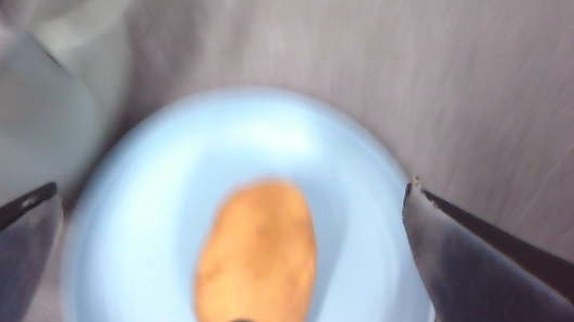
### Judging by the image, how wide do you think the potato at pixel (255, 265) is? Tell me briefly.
Maybe 0.057 m.

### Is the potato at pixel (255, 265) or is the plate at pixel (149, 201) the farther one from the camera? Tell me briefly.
The plate.

